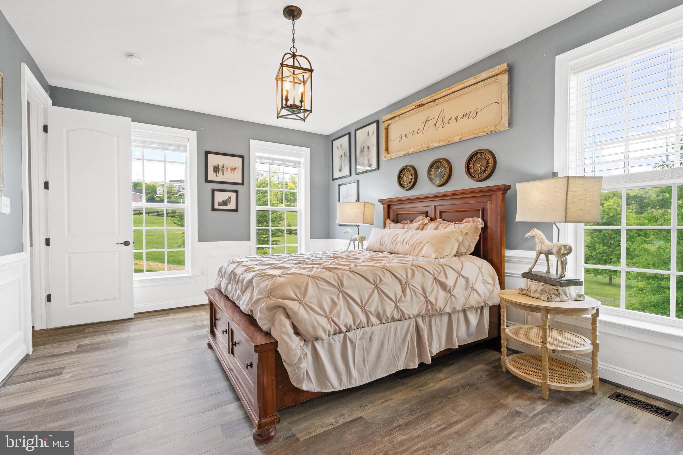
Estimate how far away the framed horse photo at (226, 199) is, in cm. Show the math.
Opposite edges: (211, 200), (237, 200)
Physical size ≈ 39.1 cm
Apparent size = 237 − 211 = 26 px
Focal length ≈ 300 px
Distance from the camera = focal length × physical size / apparent size = 300 × 39.1 / 26 = 451.2 cm
